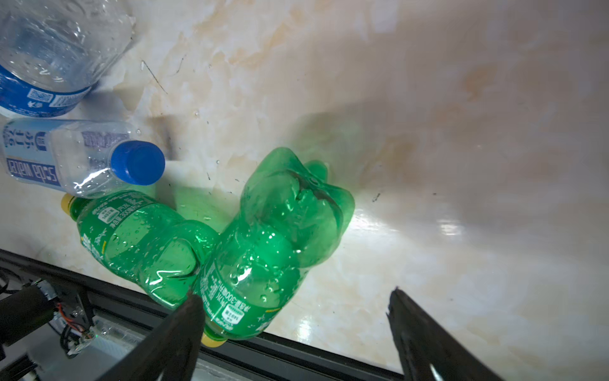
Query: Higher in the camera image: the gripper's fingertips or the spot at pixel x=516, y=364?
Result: the gripper's fingertips
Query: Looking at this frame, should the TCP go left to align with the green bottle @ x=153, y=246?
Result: yes
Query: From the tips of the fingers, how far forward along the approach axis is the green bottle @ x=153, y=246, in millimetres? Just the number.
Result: 57
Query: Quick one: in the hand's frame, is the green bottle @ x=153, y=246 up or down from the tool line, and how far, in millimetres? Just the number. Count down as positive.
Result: 22
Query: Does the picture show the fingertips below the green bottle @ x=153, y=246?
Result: yes
